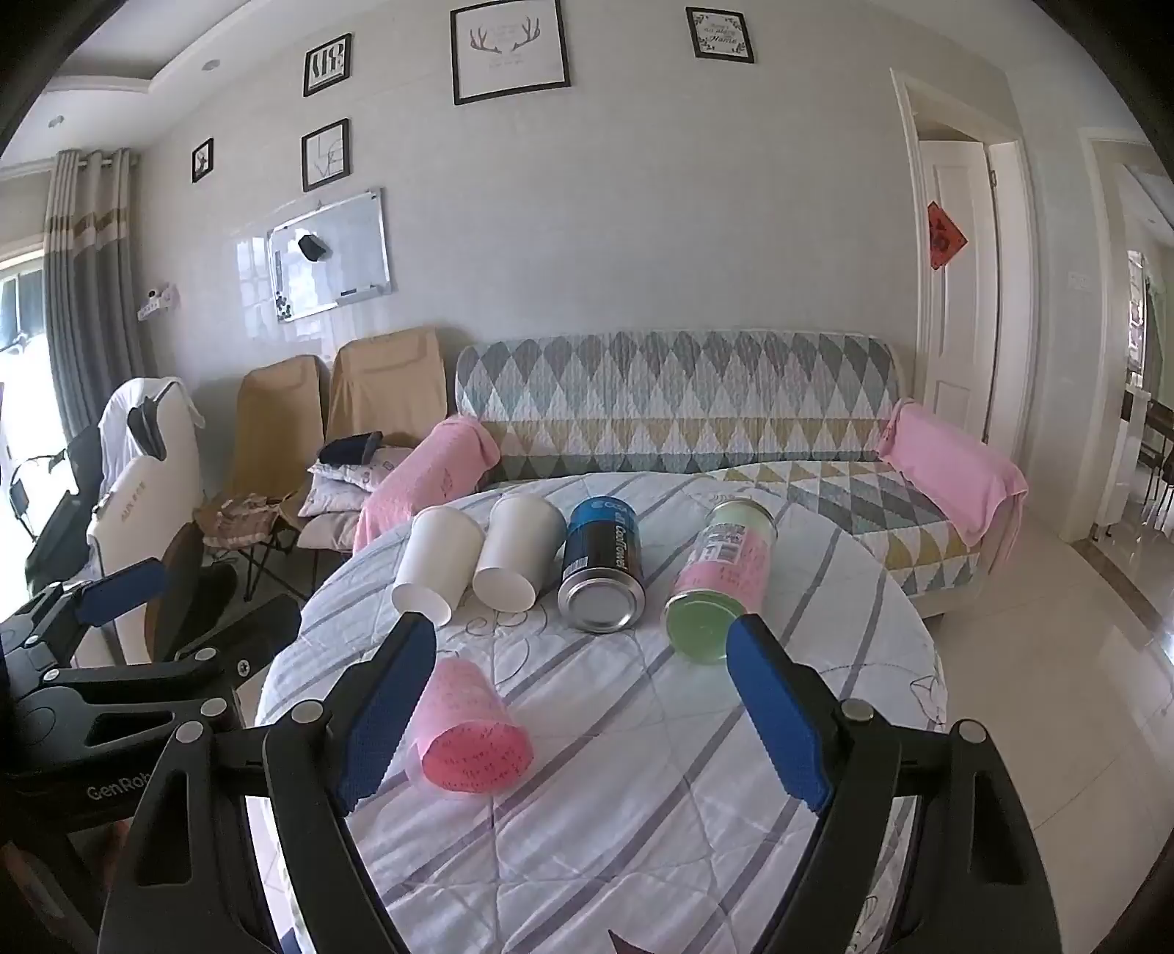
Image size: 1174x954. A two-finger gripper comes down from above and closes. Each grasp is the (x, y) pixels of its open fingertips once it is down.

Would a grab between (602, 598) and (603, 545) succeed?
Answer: No

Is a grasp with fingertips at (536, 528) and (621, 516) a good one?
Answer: No

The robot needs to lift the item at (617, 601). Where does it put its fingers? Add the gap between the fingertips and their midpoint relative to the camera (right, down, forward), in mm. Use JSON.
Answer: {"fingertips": [[556, 564], [652, 559]], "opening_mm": 78, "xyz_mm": [20, 47, 364]}

